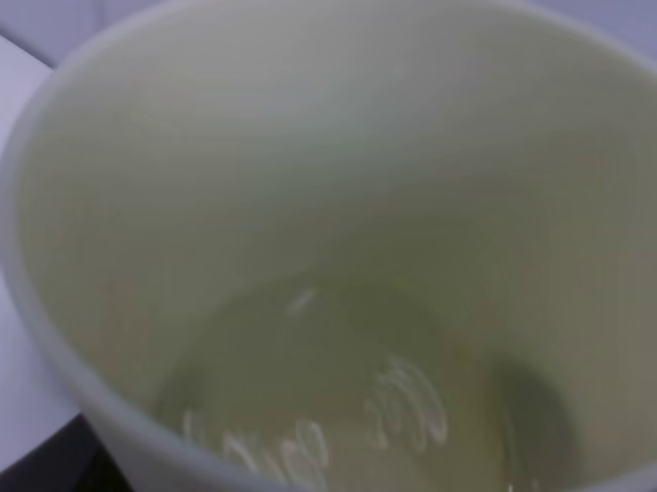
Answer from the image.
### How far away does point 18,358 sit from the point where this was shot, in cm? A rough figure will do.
29 cm

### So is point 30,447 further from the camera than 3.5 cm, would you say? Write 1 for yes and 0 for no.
1

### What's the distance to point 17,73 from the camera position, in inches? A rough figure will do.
16 in

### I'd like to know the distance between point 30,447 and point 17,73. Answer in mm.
389 mm

